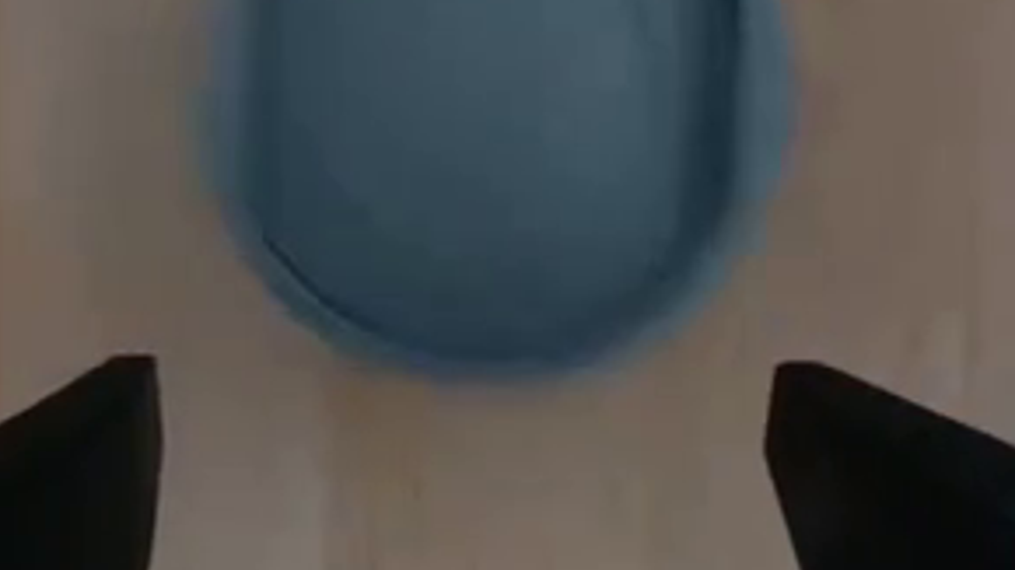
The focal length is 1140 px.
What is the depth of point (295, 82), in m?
0.125
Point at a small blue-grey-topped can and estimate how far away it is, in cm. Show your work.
Pixel: (502, 92)
Opposite edges: (211, 85), (789, 85)
Apparent size = 789 - 211 = 578 px
Actual size ≈ 6.5 cm
Depth = focal length × actual size / apparent size = 1140 × 6.5 / 578 = 12.8 cm
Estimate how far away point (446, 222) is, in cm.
12.9
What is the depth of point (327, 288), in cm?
12.6
